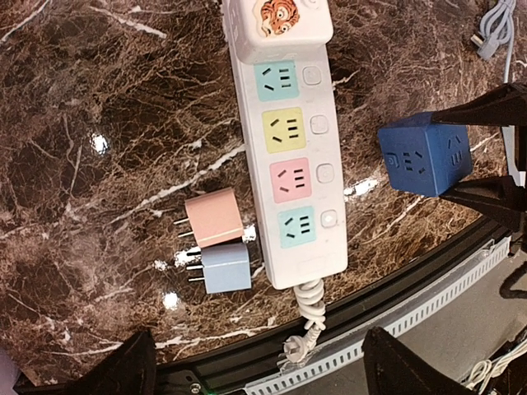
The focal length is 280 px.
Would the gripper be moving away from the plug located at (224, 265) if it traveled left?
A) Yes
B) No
B)
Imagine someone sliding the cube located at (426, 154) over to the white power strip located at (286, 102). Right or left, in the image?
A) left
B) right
A)
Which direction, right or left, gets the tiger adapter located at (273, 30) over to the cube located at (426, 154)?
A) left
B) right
B)
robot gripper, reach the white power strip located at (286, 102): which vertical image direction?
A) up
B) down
A)
